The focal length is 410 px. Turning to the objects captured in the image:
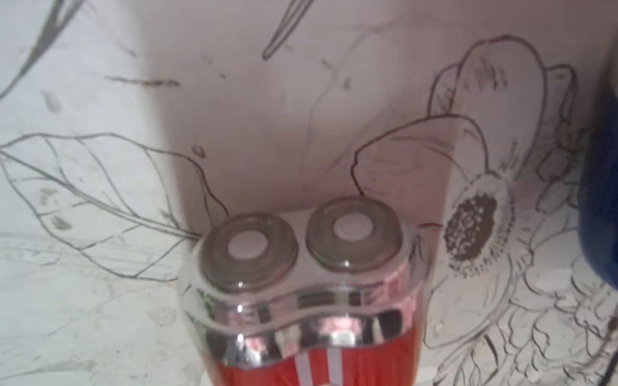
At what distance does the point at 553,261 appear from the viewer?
0.131 metres

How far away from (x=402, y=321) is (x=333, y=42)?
0.056 m

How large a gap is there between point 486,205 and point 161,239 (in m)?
0.089

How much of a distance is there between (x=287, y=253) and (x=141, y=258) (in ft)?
0.153

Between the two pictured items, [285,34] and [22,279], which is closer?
[285,34]

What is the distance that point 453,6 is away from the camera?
0.085m

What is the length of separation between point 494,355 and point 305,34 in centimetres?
13.3

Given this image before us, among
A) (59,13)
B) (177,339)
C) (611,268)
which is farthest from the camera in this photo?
(177,339)

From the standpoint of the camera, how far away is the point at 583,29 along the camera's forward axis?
0.091 metres

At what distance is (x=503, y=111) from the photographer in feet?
0.326

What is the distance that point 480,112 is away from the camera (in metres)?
0.098

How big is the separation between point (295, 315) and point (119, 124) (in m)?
0.053

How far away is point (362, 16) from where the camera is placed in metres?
0.084

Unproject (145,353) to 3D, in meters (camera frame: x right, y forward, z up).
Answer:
(-0.052, 0.130, -0.048)

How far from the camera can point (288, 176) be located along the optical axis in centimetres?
10.1

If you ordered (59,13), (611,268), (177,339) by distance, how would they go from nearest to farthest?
(59,13) → (611,268) → (177,339)

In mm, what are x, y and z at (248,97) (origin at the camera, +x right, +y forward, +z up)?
(-13, 90, 19)

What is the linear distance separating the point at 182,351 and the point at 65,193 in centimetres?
6.1

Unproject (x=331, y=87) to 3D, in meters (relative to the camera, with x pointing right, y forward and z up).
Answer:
(0.005, 0.091, 0.021)

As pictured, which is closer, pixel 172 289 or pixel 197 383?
pixel 172 289

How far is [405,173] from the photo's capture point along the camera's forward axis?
105 millimetres

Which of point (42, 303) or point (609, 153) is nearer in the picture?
point (609, 153)

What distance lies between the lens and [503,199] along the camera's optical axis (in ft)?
0.374
